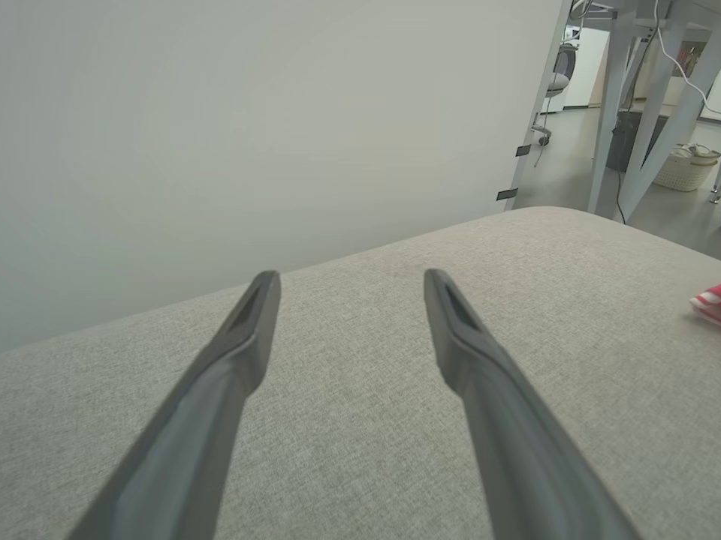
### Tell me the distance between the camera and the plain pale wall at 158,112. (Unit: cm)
37.9

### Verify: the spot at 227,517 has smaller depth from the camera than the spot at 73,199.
Yes.

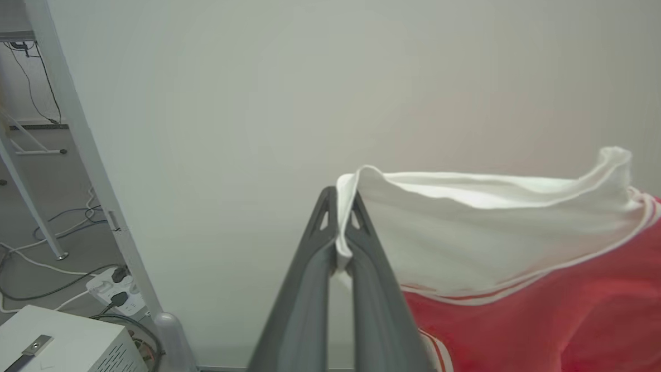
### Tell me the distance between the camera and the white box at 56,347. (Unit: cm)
48.2

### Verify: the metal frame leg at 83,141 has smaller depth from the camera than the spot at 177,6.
No.

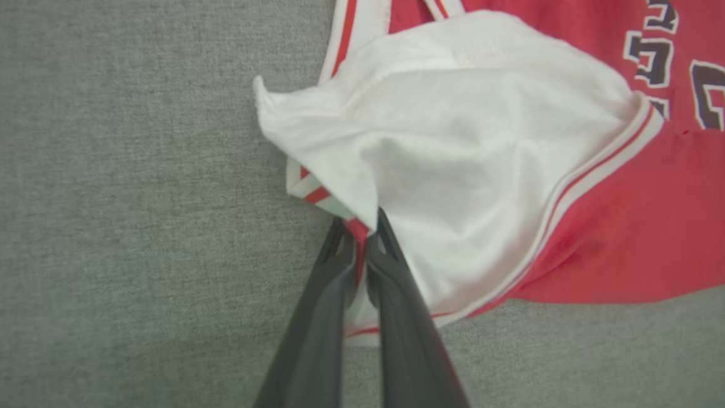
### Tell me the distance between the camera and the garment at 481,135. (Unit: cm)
10.3

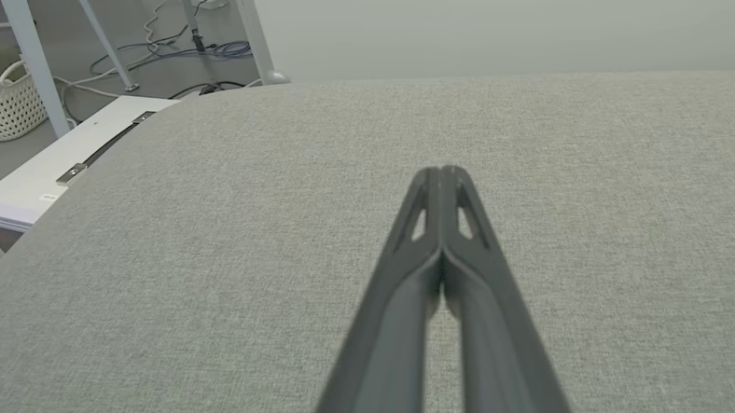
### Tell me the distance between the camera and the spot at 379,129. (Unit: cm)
38.0

